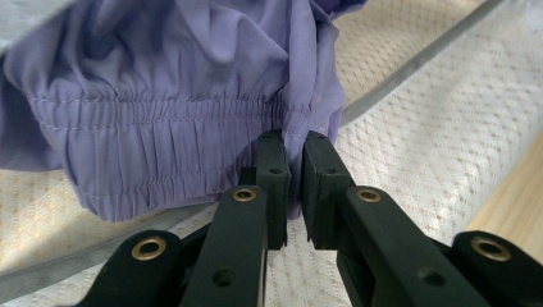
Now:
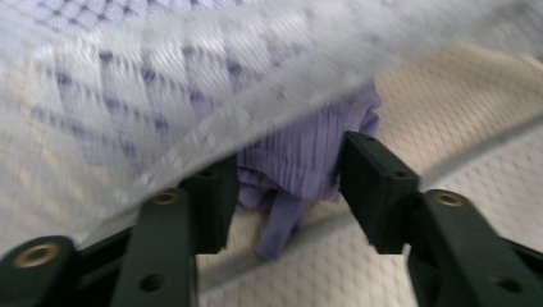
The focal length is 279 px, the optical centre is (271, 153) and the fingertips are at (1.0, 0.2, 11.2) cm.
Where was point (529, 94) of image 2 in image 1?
[429, 25]
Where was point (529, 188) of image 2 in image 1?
[432, 111]
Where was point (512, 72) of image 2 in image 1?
[412, 4]
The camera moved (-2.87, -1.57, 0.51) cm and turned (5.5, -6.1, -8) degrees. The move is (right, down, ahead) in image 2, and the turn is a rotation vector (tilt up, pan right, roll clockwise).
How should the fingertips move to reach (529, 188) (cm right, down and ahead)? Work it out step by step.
Same point in image 1: (432, 111)
Lens distortion: small
With the camera's turn undone = (432, 111) rotated by (-5.5, 6.1, 8) degrees = (476, 162)
Parallax in x = 476 - 529 = -53 px
Pixels from centre = 476 - 271 = 205 px
Depth = (focal length * move right - pixels from centre * move ahead) / parallax = (279 * (-2.87) - 205 * 0.51) / (-53) = (-800.73 - 104.55) / (-53) = -905.28 / (-53) = 17.1 cm
Right of the camera: about 16.0 cm
Down from the camera: about 2.2 cm
From the fingertips = (right, down, depth) - fingertips = (16.0, 2.2, 17.1) - (1.0, 0.2, 11.2) = (15.0, 2.0, 5.9) cm
Is that point where the fingertips would close? no
